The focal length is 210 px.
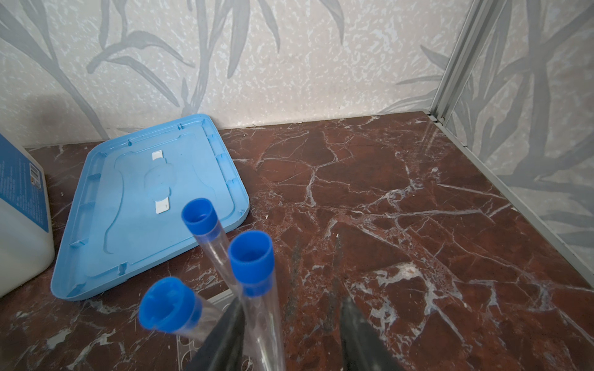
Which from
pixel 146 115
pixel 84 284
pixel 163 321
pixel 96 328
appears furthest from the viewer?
pixel 146 115

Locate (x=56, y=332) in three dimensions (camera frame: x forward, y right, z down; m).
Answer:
(0.224, -0.250, 0.147)

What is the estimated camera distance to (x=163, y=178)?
36.6 cm

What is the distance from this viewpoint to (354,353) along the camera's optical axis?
74 mm

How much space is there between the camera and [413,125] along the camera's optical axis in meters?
0.429

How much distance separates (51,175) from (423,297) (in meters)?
0.650

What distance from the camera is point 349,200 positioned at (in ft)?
1.028

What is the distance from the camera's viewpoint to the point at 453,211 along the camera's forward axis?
288 millimetres

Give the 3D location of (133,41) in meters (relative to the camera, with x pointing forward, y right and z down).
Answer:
(0.396, -0.295, -0.258)

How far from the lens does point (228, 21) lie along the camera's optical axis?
38.3cm

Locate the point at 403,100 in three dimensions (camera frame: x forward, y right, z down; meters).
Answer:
(0.492, 0.269, -0.192)

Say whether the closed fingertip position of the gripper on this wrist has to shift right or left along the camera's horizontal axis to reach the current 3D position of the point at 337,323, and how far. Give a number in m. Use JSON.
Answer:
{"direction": "right", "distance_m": 0.050}

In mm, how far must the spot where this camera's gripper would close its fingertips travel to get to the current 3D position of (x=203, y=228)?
53

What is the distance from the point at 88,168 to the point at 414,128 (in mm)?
632

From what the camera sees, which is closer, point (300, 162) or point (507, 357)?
point (507, 357)

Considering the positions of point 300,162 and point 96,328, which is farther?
point 300,162

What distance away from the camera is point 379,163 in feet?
1.193

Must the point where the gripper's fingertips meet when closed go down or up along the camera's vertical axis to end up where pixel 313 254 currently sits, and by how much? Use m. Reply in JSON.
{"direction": "down", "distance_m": 0.029}

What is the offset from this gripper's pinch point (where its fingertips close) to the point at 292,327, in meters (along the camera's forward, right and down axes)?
(0.117, 0.004, 0.083)

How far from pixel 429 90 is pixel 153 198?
0.601 metres

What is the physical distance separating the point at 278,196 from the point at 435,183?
24.4 cm

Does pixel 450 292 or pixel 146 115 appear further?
pixel 146 115

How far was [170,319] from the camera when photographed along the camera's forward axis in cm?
7.5

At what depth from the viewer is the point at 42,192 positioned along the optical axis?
346 mm

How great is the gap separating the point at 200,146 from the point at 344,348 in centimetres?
41.6

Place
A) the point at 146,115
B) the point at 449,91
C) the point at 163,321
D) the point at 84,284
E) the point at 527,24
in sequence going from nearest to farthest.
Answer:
the point at 163,321
the point at 84,284
the point at 527,24
the point at 449,91
the point at 146,115

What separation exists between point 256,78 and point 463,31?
0.410 meters
